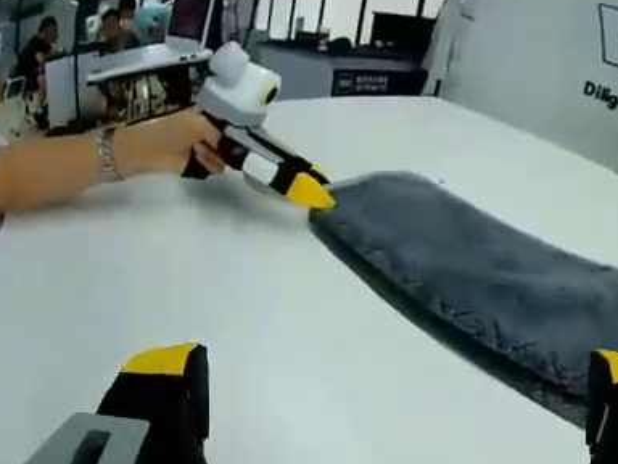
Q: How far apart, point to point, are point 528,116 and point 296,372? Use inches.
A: 104.8 in
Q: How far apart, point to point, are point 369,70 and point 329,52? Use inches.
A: 12.7 in
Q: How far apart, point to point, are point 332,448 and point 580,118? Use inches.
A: 104.1 in
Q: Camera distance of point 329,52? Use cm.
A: 217.3 cm
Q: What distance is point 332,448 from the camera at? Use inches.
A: 6.7 in
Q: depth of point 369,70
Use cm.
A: 222.1 cm
